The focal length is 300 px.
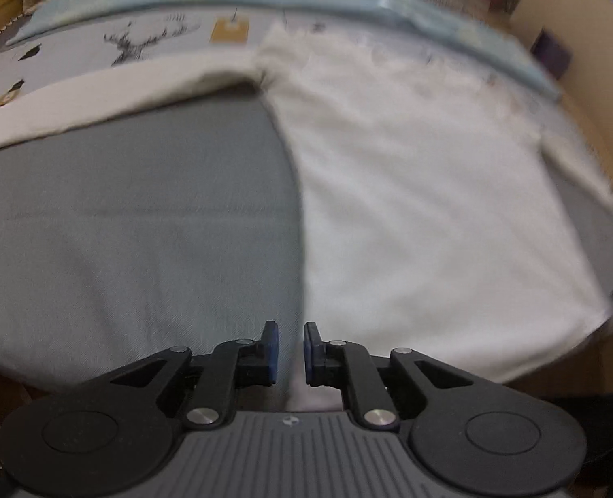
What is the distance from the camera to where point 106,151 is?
0.809 feet

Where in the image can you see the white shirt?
(423, 208)

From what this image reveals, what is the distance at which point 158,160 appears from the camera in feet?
0.832

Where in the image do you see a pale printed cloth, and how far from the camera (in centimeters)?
(139, 45), 35.0 centimeters

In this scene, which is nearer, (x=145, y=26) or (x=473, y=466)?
(x=473, y=466)

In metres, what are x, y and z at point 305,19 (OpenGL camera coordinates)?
(0.003, 0.469, -0.487)

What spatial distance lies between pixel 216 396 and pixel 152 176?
0.236m

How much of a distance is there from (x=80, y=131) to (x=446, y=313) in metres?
0.421

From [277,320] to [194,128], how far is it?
0.212 meters

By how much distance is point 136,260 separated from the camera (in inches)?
8.12

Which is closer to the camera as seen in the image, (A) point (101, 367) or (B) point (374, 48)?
(A) point (101, 367)

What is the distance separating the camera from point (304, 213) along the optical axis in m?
0.255

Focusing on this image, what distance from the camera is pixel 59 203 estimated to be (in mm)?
210

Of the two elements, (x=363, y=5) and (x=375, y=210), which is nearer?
(x=375, y=210)

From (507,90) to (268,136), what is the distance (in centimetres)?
70.1

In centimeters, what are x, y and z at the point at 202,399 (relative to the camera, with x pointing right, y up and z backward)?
(-2.5, -3.7, -6.5)

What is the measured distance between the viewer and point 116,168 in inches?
9.46

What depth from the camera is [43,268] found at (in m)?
0.181

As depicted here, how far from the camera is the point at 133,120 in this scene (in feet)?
0.892
